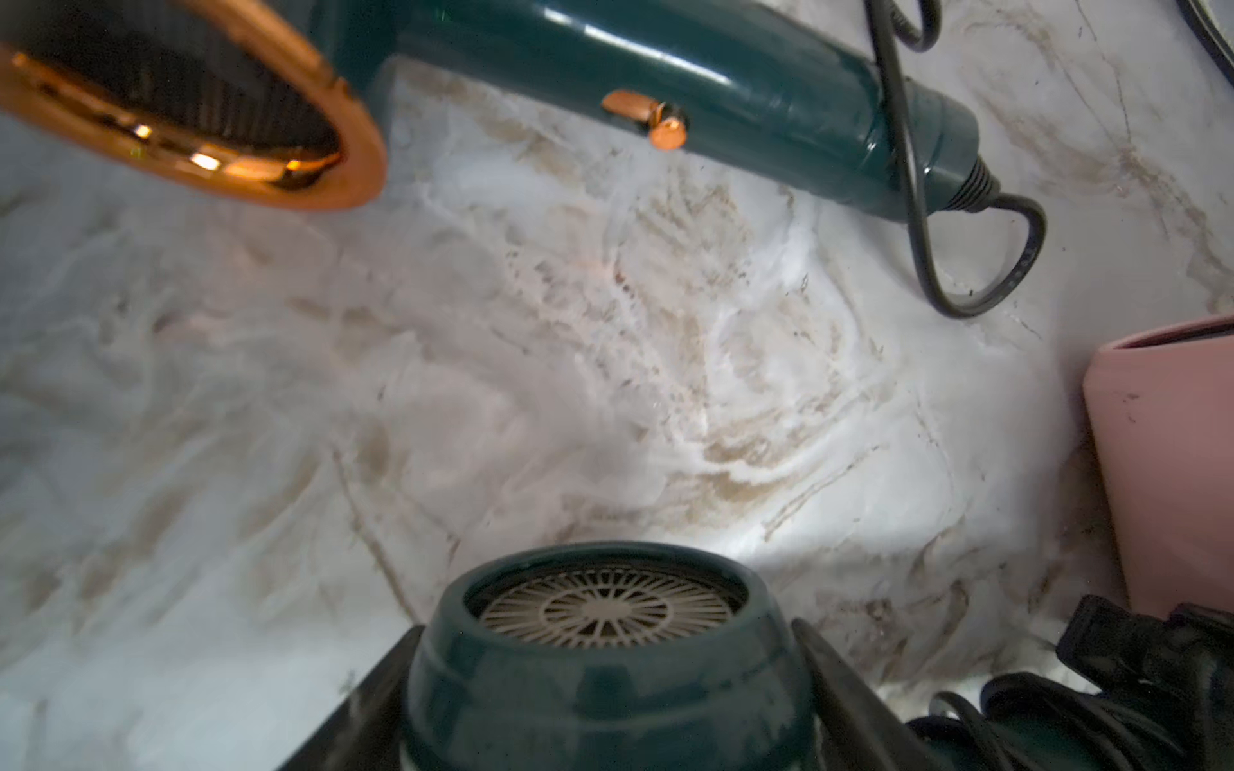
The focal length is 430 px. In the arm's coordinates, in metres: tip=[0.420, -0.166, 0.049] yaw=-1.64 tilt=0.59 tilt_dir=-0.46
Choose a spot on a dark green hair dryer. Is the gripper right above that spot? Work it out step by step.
Dark green hair dryer: pixel (842, 137)
Spot straight below the gripper: (581, 588)
Offset right in the image ≈ 0.067 m
Offset up in the image ≈ 0.120 m
Image right, in the arm's axes = (cos(yaw), sin(yaw)) = (cos(-1.64), sin(-1.64)) = (-0.069, -0.998)
Image up, in the arm's axes = (-sin(yaw), cos(yaw)) = (0.998, -0.069)
Move = offset right × image right + offset up × image up = 0.067 × (-0.069, -0.998) + 0.120 × (0.998, -0.069) = (0.115, -0.075) m
New position = tip + move = (0.420, -0.166) + (0.115, -0.075) = (0.535, -0.241) m
Distance to move = √(0.115² + (-0.075)²) = 0.137 m
Lined up (within 0.02 m)? 0.137 ≥ 0.02, so no
